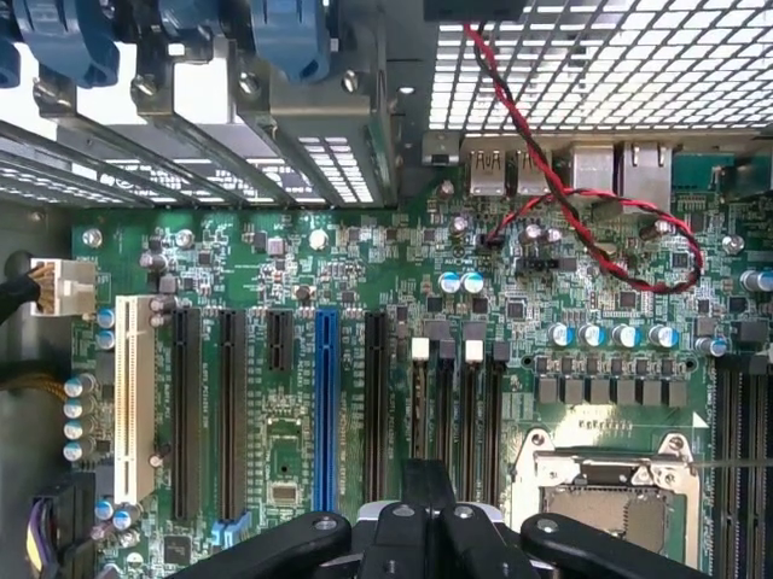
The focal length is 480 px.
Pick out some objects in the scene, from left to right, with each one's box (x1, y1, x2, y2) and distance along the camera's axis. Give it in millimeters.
green motherboard: [72, 154, 773, 579], 204 mm
red black twisted cable: [464, 23, 703, 294], 86 mm

